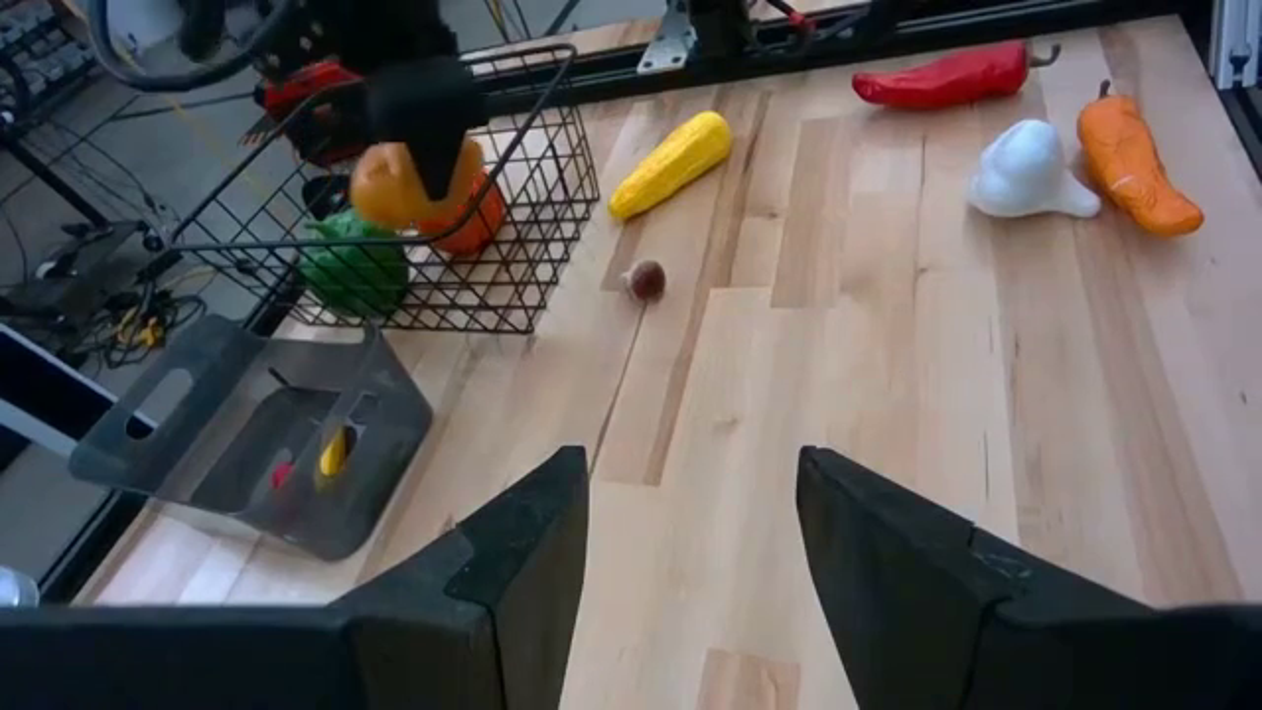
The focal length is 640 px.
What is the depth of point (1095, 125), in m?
0.40
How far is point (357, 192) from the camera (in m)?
0.43
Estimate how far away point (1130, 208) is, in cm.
35.8
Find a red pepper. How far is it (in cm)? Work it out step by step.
Position in the image: (982, 71)
Edges: (865, 98), (1056, 58)
Apparent span = √((1056 − 865)² + (98 − 58)²) = 195 px
True span ≈ 15.0 cm
Distance = focal length × true span ÷ apparent span = 640 × 15.0 ÷ 195 = 49.2 cm
